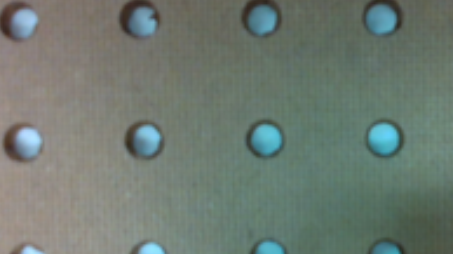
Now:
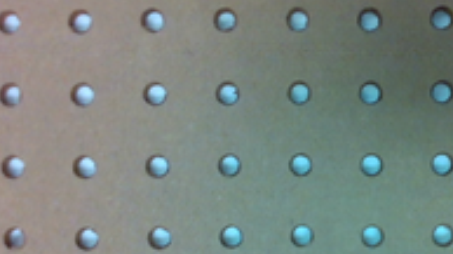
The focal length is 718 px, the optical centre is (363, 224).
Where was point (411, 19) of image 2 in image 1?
out of view
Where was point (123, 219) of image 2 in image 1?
out of view
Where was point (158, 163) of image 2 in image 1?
[25, 137]
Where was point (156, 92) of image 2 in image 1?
[21, 18]
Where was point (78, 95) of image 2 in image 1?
out of view
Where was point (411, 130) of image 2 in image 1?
[452, 79]
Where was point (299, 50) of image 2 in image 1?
out of view
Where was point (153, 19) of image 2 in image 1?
out of view
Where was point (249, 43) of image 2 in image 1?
out of view
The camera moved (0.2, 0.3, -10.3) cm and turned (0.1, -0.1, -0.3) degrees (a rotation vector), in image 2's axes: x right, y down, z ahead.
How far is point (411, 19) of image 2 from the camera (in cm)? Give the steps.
Same point in image 1: out of view, so can't triangulate
Estimated depth: about 25.2 cm
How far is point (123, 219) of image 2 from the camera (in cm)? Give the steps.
Same point in image 1: out of view, so can't triangulate
Estimated depth: about 25.7 cm
